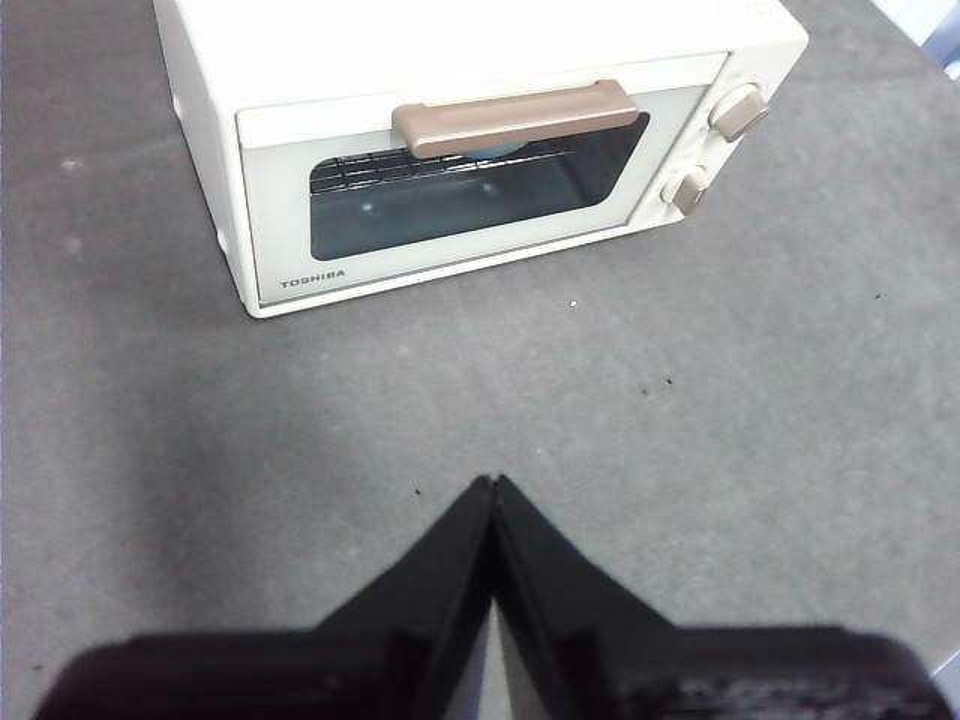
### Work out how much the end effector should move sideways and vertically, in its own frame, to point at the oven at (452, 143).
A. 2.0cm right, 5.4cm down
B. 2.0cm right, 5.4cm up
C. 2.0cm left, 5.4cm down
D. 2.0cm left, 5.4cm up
D. 2.0cm left, 5.4cm up

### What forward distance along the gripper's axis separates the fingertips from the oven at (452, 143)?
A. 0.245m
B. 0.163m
A. 0.245m

